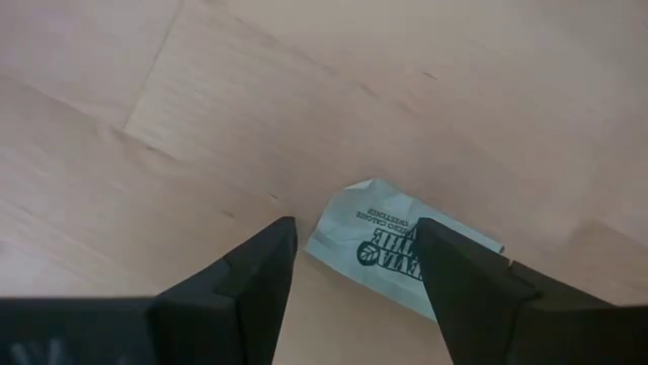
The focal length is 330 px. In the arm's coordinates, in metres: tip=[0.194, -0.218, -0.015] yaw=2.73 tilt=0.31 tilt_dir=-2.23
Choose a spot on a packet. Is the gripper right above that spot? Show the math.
Packet: at (405, 248)
Where the gripper would land: (355, 236)
Offset right in the image ~ 0.016 m
Offset up in the image ~ -0.004 m
Image right, in the arm's axes = (cos(yaw), sin(yaw)) = (cos(2.73), sin(2.73)) = (-0.916, 0.400)
Image up, in the arm's axes = (-sin(yaw), cos(yaw)) = (-0.400, -0.916)
Move = offset right * image right + offset up * image up = 0.016 * (-0.916, 0.400) + (-0.004) * (-0.400, -0.916) = (-0.013, 0.010) m
Target = tip + move = (0.194, -0.218) + (-0.013, 0.010) = (0.181, -0.208) m
Length of the move = sqrt((-0.013)**2 + 0.010**2) = 0.016 m
Lined up (within 0.02 m)? 0.016 < 0.02, so yes
